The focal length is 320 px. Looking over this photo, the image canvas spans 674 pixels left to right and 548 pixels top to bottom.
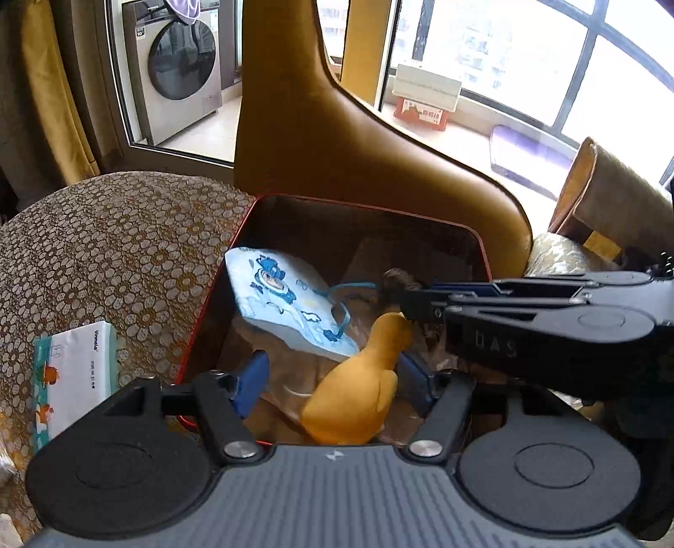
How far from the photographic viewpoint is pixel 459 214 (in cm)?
48.8

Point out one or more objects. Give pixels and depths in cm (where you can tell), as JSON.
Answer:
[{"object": "yellow soft duck", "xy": [358, 396], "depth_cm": 16.0}, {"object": "red-rimmed box", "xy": [449, 242], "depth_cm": 24.5}, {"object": "mustard-yellow chair", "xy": [337, 148], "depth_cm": 50.6}, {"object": "tissue pack", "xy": [72, 380], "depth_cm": 16.4}, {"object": "cushion", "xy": [611, 198]}]

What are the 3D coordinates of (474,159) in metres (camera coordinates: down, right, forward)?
(-0.698, 0.817, 1.599)

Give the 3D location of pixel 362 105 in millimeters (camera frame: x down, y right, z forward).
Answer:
(-321, 54, 514)

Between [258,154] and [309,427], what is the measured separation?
22.06 inches

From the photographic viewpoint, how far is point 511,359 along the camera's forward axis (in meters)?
0.091

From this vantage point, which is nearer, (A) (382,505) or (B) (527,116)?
(A) (382,505)

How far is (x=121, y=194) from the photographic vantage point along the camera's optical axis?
1.081 ft

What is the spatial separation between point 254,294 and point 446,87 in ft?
6.467

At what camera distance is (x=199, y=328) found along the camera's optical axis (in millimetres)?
167

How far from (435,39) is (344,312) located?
2.229 metres

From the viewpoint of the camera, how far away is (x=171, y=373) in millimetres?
206

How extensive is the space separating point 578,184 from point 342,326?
1.795 feet

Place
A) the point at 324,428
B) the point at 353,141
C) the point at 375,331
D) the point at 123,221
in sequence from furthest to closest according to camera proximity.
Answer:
the point at 353,141, the point at 123,221, the point at 375,331, the point at 324,428

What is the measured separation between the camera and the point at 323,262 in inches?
10.30

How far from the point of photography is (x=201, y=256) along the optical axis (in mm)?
279

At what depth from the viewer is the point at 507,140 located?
1.739 metres

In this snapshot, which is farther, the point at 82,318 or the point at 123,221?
the point at 123,221
